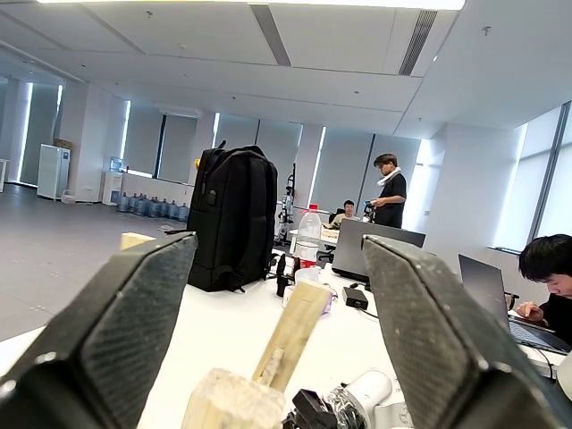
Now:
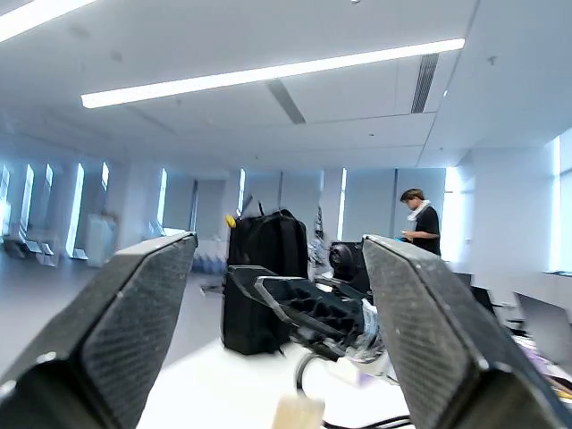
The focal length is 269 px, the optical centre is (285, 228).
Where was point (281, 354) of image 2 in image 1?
[242, 291]
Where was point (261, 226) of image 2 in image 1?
[229, 159]
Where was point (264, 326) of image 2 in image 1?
[225, 261]
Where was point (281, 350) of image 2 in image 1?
[242, 289]
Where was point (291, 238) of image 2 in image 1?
[261, 177]
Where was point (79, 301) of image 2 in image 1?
on the gripper
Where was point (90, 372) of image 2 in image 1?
on the gripper
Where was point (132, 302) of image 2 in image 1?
on the gripper
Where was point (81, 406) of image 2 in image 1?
on the gripper
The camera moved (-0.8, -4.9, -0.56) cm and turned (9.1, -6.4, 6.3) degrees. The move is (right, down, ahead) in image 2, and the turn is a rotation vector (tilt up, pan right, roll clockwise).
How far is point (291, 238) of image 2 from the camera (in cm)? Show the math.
Same point in image 1: (261, 177)
Lens distortion: small
With the camera's turn undone = (261, 177) rotated by (-9.1, 6.4, -6.3) degrees = (288, 222)
Disparity in y = 222 - 238 = -16 px
Pixels from centre = 222 - 228 = -6 px
Depth = (focal length * move down - pixels from centre * move ahead) / disparity = (269 * (-4.9) - (-6) * (-0.56)) / (-16) = (-1318.1 - 3.36) / (-16) = -1321.46 / (-16) = 82.6 cm
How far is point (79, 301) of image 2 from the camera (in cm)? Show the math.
Same point in image 1: it moves with the camera, so can't triangulate
Depth ~ 5.6 cm
